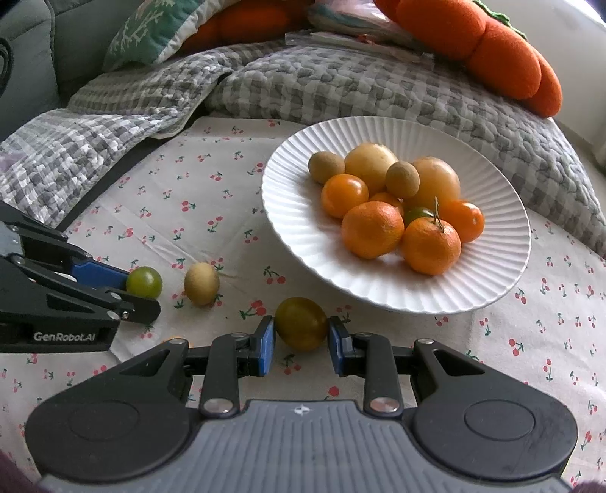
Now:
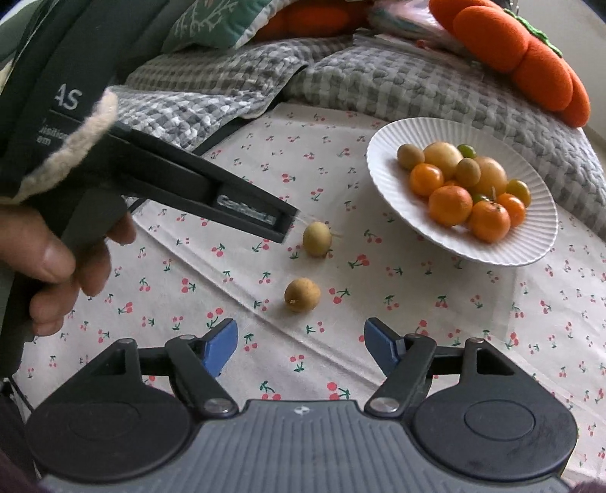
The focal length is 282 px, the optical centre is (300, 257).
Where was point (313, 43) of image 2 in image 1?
[245, 49]
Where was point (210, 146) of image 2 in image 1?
[121, 174]
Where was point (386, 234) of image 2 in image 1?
[292, 271]
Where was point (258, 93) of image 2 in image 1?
[173, 109]
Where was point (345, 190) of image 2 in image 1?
[249, 217]
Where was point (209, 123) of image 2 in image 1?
[116, 149]
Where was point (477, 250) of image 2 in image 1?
[409, 292]
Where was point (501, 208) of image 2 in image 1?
[446, 226]
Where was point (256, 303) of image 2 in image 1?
hidden
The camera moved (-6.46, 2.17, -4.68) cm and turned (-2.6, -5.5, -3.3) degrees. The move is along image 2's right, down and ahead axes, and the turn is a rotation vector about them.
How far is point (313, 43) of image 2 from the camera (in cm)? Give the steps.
In image 1: (245, 49)
Lens distortion: too large to triangulate
Depth by eye ≈ 43.1 cm
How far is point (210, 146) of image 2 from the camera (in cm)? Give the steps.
In image 1: (121, 174)
Lens distortion: too large to triangulate
Depth by eye ≈ 34.8 cm
